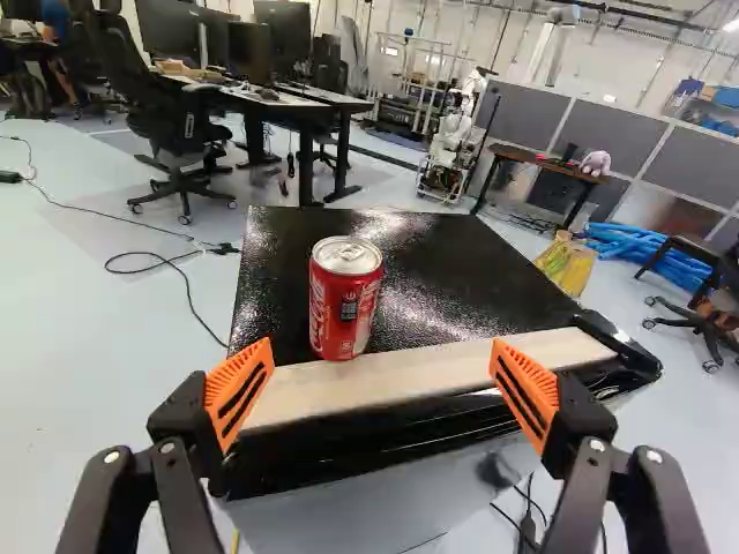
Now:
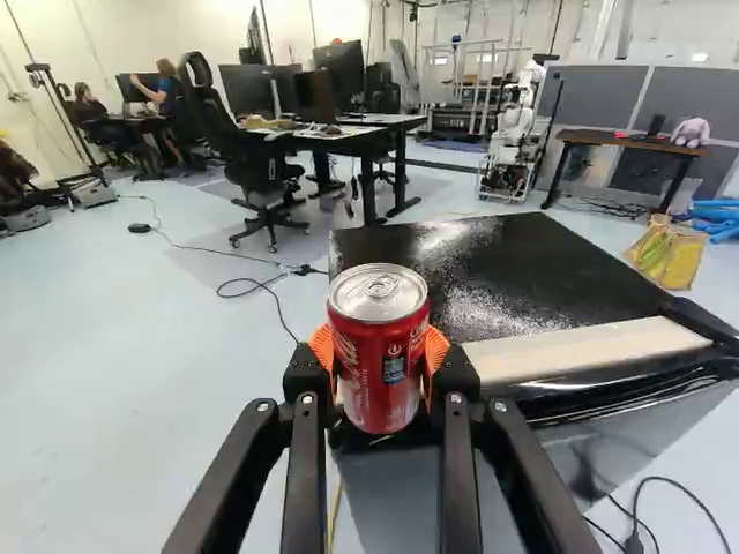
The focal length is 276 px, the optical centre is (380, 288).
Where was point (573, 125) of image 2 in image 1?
[503, 140]
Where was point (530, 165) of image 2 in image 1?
[464, 171]
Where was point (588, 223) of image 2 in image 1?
[507, 231]
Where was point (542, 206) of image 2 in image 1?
[471, 211]
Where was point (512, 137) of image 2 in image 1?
[451, 142]
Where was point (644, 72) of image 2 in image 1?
[567, 102]
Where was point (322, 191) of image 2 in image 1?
[253, 162]
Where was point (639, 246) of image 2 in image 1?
[544, 256]
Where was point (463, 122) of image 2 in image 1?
[408, 119]
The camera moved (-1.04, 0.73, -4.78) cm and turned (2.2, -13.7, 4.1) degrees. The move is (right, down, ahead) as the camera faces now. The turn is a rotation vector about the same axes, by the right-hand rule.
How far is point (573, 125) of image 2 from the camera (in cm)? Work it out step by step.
Same point in image 1: (503, 140)
Lens distortion: small
With the camera's turn undone = (503, 140) rotated by (-2.2, 13.7, -4.1) degrees = (576, 121)
Shift in y = 121 - 125 = -4 px, too small to triangulate
Depth by eye ≈ 277.1 cm
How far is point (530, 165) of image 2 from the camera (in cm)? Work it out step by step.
Same point in image 1: (464, 171)
Lens distortion: small
With the camera's turn undone = (464, 171) rotated by (-2.2, 13.7, -4.1) degrees = (532, 163)
Shift in x = 532 - 530 = 2 px, too small to triangulate
Depth by eye ≈ 265.1 cm
